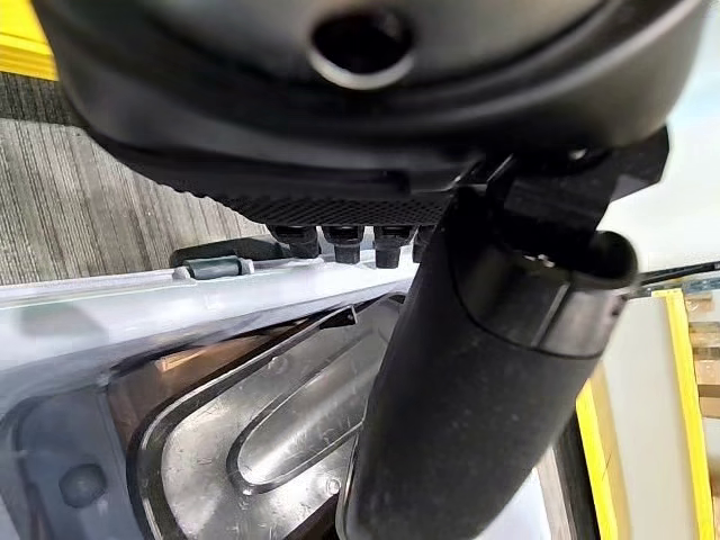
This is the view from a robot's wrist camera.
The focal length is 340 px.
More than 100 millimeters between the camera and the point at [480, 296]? No.
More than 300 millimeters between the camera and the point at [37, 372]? No.
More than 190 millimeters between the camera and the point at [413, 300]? No.
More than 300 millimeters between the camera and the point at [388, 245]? No.
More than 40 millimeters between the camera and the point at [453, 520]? Yes.
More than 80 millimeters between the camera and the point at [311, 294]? Yes.
